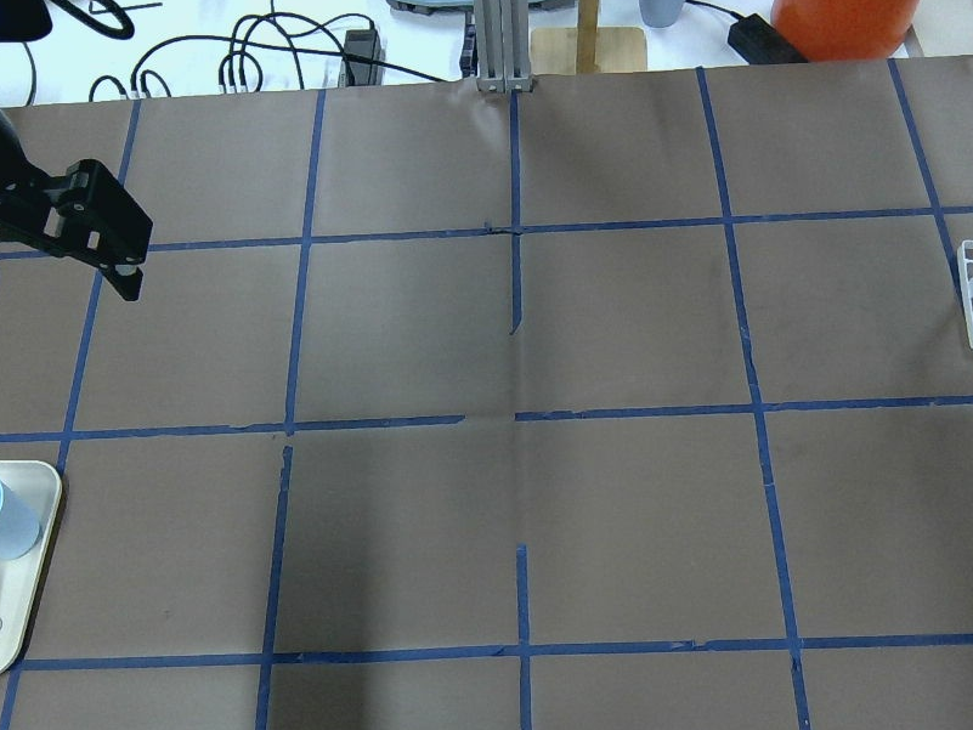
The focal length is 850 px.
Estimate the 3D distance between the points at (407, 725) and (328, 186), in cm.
63.2
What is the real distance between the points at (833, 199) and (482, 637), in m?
0.636
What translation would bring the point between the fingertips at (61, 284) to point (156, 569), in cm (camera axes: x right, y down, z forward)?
-6.6, 22.7, 30.8
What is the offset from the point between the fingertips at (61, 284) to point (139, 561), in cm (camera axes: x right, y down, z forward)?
-8.4, 22.0, 31.0
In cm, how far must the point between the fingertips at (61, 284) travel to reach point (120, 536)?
39.8
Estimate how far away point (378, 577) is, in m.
0.823
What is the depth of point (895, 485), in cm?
83.2
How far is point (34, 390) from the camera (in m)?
0.932
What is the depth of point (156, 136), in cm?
107.7
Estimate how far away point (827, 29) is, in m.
1.096
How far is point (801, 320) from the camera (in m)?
0.912
